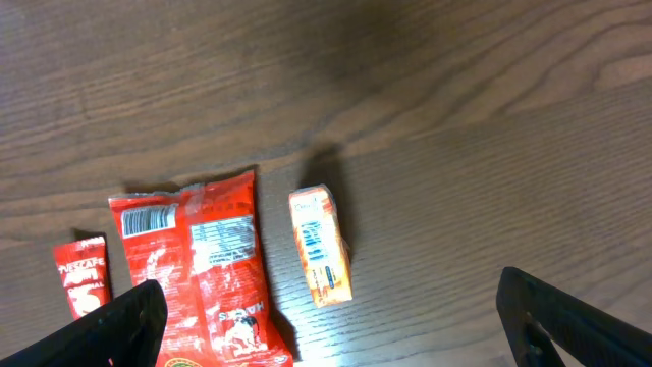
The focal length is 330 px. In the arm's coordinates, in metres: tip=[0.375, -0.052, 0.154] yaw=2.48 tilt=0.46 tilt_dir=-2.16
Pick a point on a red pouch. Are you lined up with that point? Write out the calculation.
Red pouch: pixel (79, 256)
Going straight down, the gripper lands at: (330, 243)
Error right in the image: about -0.199 m
Error up in the image: about -0.019 m
Image right, in the arm's axes = (cos(yaw), sin(yaw)) = (cos(2.48), sin(2.48)) = (-0.789, 0.614)
Image up, in the arm's axes = (-sin(yaw), cos(yaw)) = (-0.614, -0.789)
Move = error right * image right + error up * image up = -0.199 * (-0.789, 0.614) + (-0.019) * (-0.614, -0.789) = (0.169, -0.107) m
New position = tip + move = (0.375, -0.052) + (0.169, -0.107) = (0.544, -0.159) m
Length of the move = sqrt(0.169^2 + (-0.107)^2) = 0.200 m
Lined up (within 0.02 m)? 0.200 >= 0.02, so no
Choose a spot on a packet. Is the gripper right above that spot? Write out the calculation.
Packet: pixel (318, 238)
Going straight down, the gripper lands at: (330, 243)
Error right in the image: about -0.008 m
Error up in the image: about 0.004 m
Image right, in the arm's axes = (cos(yaw), sin(yaw)) = (cos(2.48), sin(2.48)) = (-0.789, 0.614)
Image up, in the arm's axes = (-sin(yaw), cos(yaw)) = (-0.614, -0.789)
Move = error right * image right + error up * image up = -0.008 * (-0.789, 0.614) + 0.004 * (-0.614, -0.789) = (0.004, -0.008) m
New position = tip + move = (0.375, -0.052) + (0.004, -0.008) = (0.379, -0.060) m
Length of the move = sqrt(0.004^2 + (-0.008)^2) = 0.009 m
Lined up (within 0.02 m)? 0.009 < 0.02, so yes
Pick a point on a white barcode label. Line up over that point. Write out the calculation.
White barcode label: pixel (146, 219)
Going straight down, the gripper lands at: (330, 243)
Error right in the image: about -0.132 m
Error up in the image: about 0.012 m
Image right, in the arm's axes = (cos(yaw), sin(yaw)) = (cos(2.48), sin(2.48)) = (-0.789, 0.614)
Image up, in the arm's axes = (-sin(yaw), cos(yaw)) = (-0.614, -0.789)
Move = error right * image right + error up * image up = -0.132 * (-0.789, 0.614) + 0.012 * (-0.614, -0.789) = (0.097, -0.091) m
New position = tip + move = (0.375, -0.052) + (0.097, -0.091) = (0.472, -0.143) m
Length of the move = sqrt(0.097^2 + (-0.091)^2) = 0.133 m
Lined up already (within 0.02 m)? 0.133 >= 0.02, so no
